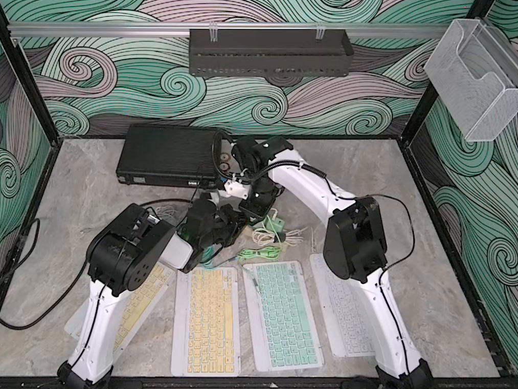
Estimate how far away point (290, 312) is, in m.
0.87
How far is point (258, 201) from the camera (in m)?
0.86
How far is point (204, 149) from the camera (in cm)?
112.7
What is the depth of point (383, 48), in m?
1.03
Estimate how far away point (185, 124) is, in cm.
124.1
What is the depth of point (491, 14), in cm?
91.2
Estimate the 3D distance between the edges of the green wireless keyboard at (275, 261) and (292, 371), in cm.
24.3
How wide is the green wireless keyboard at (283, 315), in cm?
14.8
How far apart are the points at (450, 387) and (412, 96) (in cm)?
78.9
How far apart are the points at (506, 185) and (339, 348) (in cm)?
54.3
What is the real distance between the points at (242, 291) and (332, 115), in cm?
65.5
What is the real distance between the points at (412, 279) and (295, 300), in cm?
30.2
